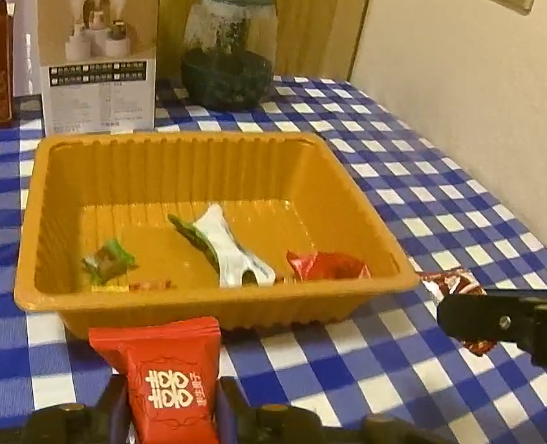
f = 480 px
1. Which is at less depth: the red packet at 172,390 or the white wrapper at 230,253?
the red packet
2. From where this photo was taken, how far away is the spot at pixel 539,245?
approx. 0.547 metres
3. Can you tell me whether the small green candy at 114,260 or the spot at pixel 370,31 is closer to the camera?
the small green candy at 114,260
4. Guess how far the red wrapper at 327,266 is from the lens.
approx. 0.364 metres
